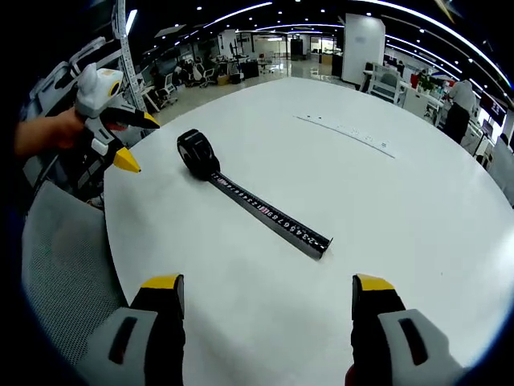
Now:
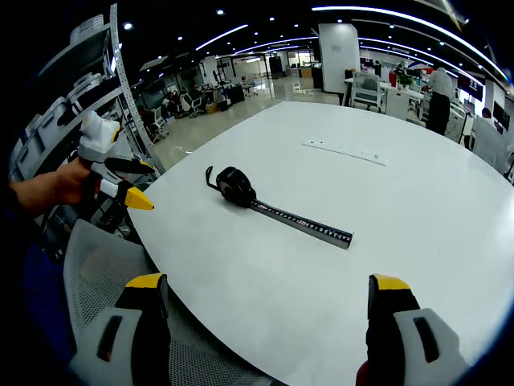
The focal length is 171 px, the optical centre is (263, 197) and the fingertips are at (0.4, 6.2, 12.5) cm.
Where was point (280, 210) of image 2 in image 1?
[241, 188]
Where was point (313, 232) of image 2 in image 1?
[276, 227]
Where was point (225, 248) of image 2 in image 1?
[171, 228]
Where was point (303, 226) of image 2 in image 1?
[265, 215]
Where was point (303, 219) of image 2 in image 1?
[267, 205]
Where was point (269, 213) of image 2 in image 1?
[228, 191]
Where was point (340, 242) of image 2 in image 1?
[310, 249]
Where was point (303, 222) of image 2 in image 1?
[266, 209]
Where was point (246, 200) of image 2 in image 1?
[205, 171]
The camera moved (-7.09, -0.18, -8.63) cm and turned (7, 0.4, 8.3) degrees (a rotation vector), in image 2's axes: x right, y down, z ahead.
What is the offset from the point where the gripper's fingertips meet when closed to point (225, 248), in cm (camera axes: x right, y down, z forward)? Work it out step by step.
Match in image 1: (171, 228)
Lens distortion: too large to triangulate
Depth by eye: about 32.3 cm
Right of the camera: about -7.7 cm
Down from the camera: about 10.2 cm
From the fingertips = (right, down, depth) - fingertips = (-7.7, 10.2, 32.3) - (0.4, 6.2, 12.5) = (-8.1, 4.0, 19.8) cm
Would closing now pinch that exact spot? no
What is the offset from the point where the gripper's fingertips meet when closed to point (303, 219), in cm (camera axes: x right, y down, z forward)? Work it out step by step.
Match in image 1: (267, 205)
Lens distortion: small
Without the rotation = (267, 205) rotated by (-7, -0.4, -8.3) degrees = (269, 225)
Shift in x = 269 - 303 = -34 px
Pixels from centre = 269 - 263 = 6 px
Depth = (focal length * move right - pixels from centre * move ahead) / shift = (171 * (-7.09) - 6 * (-8.63)) / (-34) = (-1212.39 - (-51.78)) / (-34) = -1160.61 / (-34) = 34.1 cm
Right of the camera: about 8.2 cm
Down from the camera: about 4.4 cm
From the fingertips = (right, down, depth) - fingertips = (8.2, 4.4, 34.1) - (0.4, 6.2, 12.5) = (7.8, -1.8, 21.6) cm
Would closing now pinch that exact spot? no
